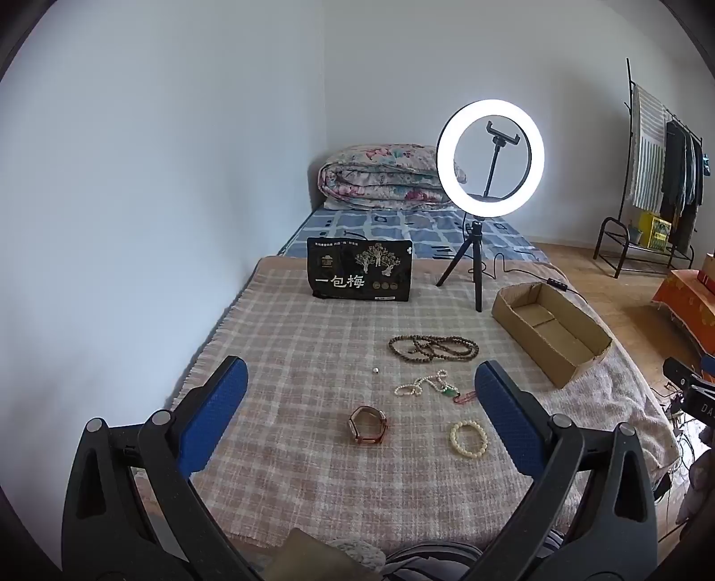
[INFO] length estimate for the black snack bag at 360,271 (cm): 23.6
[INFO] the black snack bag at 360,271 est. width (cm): 14.0
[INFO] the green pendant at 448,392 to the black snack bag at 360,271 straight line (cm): 32.7
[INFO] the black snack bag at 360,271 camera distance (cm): 61.9
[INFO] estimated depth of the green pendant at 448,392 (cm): 40.6
